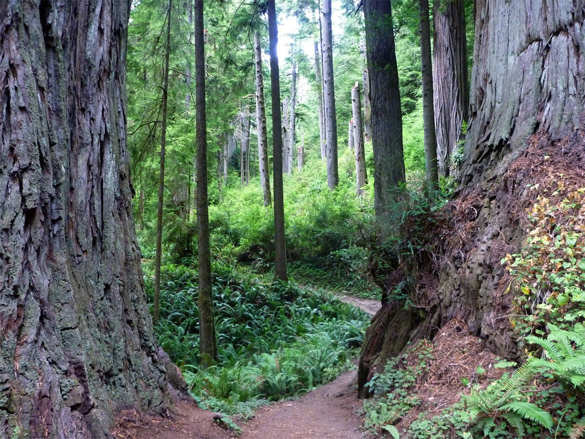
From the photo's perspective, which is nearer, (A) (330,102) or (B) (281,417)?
(B) (281,417)

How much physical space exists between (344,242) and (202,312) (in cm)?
337

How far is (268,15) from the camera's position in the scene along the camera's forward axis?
13156 millimetres

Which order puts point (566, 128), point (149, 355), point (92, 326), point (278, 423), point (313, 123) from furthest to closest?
point (313, 123)
point (278, 423)
point (566, 128)
point (149, 355)
point (92, 326)

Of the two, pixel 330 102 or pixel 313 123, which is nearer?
pixel 330 102

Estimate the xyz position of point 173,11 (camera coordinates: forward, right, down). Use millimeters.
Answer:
(10336, -2930, -5110)

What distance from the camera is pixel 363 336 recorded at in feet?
33.3

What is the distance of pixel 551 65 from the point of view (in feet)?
16.2

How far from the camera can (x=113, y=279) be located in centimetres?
329

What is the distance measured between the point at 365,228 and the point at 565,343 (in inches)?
146

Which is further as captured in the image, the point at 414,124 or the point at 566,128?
the point at 414,124

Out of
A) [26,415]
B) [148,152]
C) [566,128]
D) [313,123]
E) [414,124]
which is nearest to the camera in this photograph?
[26,415]

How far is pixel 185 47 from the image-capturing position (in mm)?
11328

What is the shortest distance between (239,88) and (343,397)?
35.4ft

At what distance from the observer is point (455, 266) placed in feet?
16.6

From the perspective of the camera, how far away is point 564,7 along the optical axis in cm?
496

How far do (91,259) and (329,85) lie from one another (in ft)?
62.9

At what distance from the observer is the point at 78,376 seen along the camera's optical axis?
2.63m

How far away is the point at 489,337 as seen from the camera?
4172mm

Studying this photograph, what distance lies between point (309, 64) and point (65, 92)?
3728 cm

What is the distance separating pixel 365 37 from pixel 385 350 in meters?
5.91

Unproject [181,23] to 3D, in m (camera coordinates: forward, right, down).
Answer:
(10.84, -2.85, -5.04)

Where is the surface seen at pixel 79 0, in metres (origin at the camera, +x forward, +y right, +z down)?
(3.09, -1.56, -1.60)
